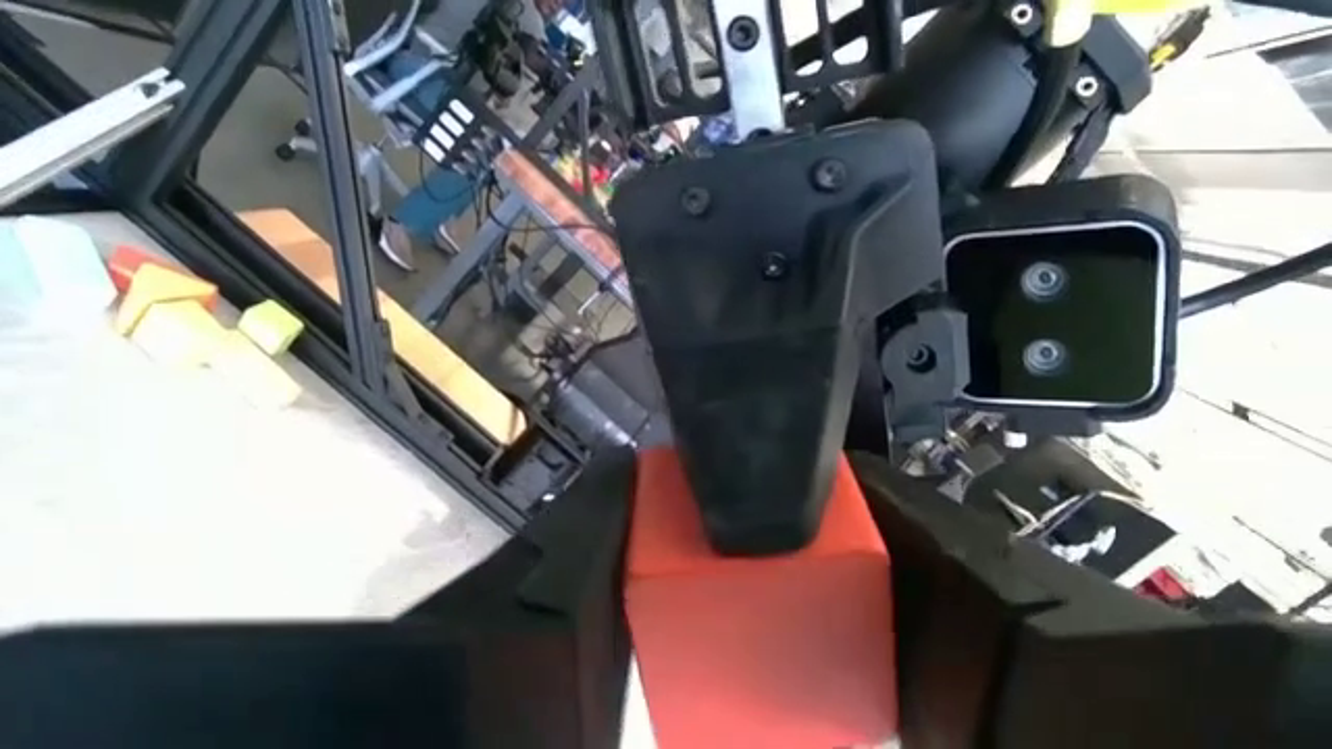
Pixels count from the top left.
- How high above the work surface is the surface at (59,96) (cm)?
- 3.6 cm
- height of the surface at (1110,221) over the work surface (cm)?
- 36.4 cm
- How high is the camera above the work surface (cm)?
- 31.5 cm
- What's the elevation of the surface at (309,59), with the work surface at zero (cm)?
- 17.8 cm
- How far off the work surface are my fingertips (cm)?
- 28.0 cm
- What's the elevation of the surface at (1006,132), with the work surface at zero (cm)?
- 37.9 cm
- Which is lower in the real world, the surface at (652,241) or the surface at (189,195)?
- the surface at (189,195)
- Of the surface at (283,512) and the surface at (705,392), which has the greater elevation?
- the surface at (705,392)
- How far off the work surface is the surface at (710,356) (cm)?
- 29.5 cm
